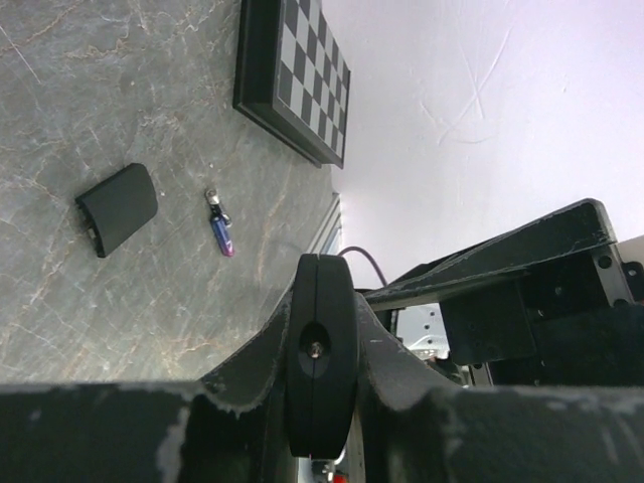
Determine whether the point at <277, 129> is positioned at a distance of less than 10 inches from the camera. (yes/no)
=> No
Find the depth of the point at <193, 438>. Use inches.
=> 1.4 inches
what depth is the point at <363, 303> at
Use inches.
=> 4.9 inches
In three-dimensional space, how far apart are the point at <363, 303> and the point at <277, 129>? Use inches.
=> 15.4 inches
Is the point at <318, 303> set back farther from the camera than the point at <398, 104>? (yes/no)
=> No
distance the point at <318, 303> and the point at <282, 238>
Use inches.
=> 18.4 inches
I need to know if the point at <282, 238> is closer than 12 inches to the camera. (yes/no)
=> No
